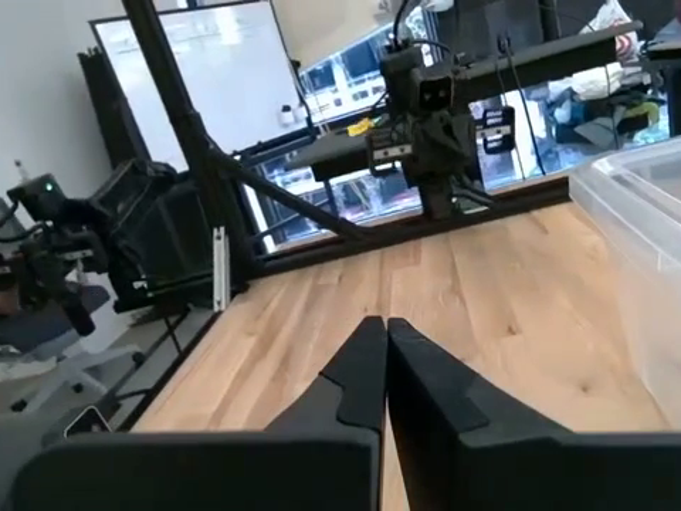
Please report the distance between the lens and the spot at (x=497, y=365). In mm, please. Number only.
377
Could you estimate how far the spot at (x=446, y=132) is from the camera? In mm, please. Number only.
556
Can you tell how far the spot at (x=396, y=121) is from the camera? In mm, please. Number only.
562
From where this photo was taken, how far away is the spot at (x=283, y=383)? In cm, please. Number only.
45.3
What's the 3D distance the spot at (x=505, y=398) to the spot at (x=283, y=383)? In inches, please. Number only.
16.1
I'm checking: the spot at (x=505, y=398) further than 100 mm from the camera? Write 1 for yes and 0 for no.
0
